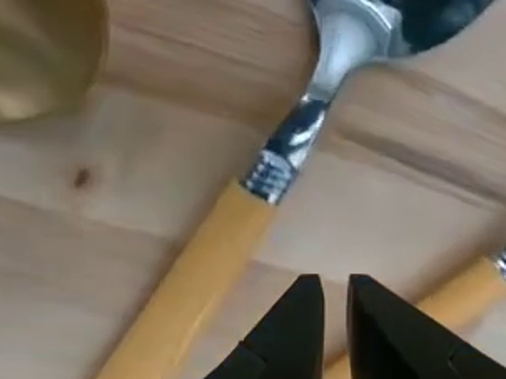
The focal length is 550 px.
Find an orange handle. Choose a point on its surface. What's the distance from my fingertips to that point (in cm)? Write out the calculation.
Where the fingertips would meet: pixel (347, 299), depth: about 10.9 cm
Orange handle: pixel (206, 271), depth: about 13.3 cm
Ahead = object depth - fingertip depth = 13.3 - 10.9 = 2.4 cm
Right of the fingertips: about -3.2 cm
Down from the fingertips: about -0.3 cm
Straight-line distance = sqrt(ahead^2 + right^2 + down^2) = sqrt(2.4^2 + (-3.2)^2 + (-0.3)^2) = 4.0 cm
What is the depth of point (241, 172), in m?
0.13
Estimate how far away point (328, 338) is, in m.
0.16
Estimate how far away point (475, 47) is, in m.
0.13
